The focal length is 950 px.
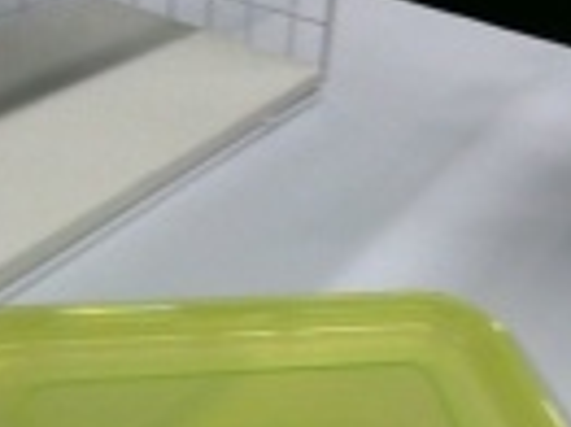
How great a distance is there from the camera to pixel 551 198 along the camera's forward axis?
1.418 ft

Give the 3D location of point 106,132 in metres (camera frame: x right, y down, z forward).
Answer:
(-0.076, -0.034, 0.410)

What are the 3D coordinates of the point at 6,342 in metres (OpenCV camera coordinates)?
(-0.072, 0.034, 0.250)

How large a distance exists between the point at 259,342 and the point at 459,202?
0.18 metres

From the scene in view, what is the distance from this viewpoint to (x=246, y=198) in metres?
0.40

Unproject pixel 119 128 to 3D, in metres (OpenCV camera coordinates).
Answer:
(-0.071, -0.037, 0.414)

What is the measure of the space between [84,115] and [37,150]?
37mm

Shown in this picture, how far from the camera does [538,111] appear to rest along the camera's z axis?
519mm

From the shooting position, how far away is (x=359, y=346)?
26.9cm

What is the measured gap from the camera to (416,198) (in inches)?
16.48

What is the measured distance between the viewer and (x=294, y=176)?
42.5 cm

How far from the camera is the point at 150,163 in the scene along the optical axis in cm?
39.3

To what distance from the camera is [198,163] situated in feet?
1.36

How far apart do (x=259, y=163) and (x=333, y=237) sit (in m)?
0.07

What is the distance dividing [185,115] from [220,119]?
0.02 metres

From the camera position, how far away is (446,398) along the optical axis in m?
0.27

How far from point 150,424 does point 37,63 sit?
0.812 ft
